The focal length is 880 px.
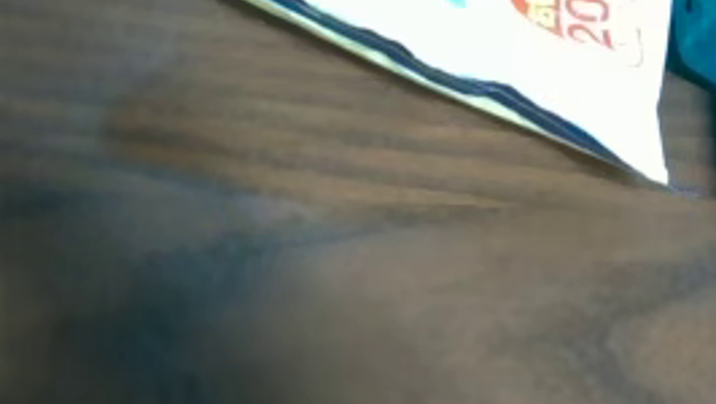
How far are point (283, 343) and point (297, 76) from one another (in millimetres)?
68

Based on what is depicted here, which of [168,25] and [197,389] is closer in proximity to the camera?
[197,389]

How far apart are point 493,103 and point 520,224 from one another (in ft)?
0.11

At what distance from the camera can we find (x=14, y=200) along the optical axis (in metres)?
0.18

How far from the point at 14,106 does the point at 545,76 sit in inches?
4.88

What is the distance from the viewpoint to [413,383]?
20.2 cm

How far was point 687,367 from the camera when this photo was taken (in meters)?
0.23

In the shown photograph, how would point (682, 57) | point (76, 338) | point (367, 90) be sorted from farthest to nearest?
point (682, 57)
point (367, 90)
point (76, 338)

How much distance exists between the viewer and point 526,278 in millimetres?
224

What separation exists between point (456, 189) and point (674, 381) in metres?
0.07

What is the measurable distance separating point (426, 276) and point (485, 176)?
1.31 inches

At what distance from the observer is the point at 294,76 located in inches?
8.65

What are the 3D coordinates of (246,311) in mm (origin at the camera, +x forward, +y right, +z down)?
(193, -25, 24)

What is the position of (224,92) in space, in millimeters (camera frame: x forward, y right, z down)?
(211, -33, -26)

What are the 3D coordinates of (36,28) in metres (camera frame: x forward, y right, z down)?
(0.198, -0.076, -0.041)

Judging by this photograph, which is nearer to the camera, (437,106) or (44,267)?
(44,267)

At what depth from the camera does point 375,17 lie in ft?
0.65

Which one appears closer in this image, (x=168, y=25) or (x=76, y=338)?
(x=76, y=338)

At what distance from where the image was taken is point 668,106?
26.3 cm

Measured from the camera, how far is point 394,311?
20.7cm

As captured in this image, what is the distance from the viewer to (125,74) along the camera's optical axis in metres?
0.20

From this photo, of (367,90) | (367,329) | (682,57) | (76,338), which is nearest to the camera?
(76,338)
